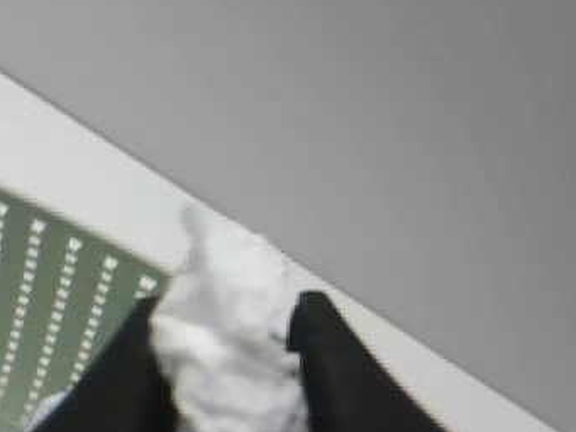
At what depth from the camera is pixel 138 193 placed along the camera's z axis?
1.349ft

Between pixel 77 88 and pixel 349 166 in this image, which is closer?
pixel 349 166

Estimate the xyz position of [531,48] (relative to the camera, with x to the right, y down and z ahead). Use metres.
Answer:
(0.082, -0.057, 0.287)

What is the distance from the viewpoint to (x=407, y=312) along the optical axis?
385mm

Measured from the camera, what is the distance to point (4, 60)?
0.445 m

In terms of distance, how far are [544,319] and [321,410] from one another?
0.272m

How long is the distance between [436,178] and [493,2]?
0.078 m

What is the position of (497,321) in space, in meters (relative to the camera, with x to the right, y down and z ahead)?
(0.088, 0.044, 0.360)

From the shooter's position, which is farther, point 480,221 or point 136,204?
point 136,204

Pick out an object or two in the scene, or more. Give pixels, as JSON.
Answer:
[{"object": "white paper wad", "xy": [234, 409]}]

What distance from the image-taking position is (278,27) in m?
0.337

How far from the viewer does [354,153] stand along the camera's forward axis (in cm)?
35.0

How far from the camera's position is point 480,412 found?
0.369 m

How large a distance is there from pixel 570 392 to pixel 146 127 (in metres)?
0.229

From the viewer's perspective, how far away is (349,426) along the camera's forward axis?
8.6 centimetres

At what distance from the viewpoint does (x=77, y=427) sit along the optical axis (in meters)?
0.084

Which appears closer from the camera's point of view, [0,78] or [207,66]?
[207,66]

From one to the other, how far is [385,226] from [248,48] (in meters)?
0.097
